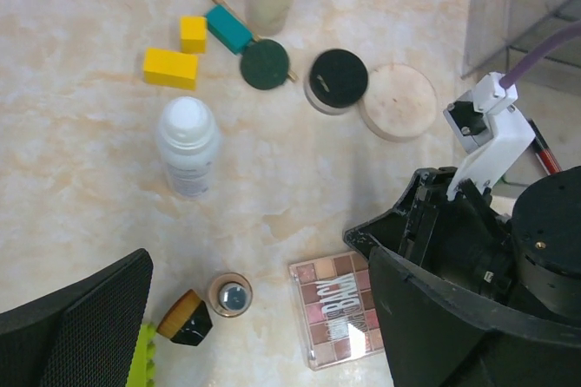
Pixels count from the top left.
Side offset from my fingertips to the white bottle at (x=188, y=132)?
left by 0.042 m

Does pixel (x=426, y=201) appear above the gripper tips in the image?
yes

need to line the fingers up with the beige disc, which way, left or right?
right

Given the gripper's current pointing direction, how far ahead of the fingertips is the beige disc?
0.265 m

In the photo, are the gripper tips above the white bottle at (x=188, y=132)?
no

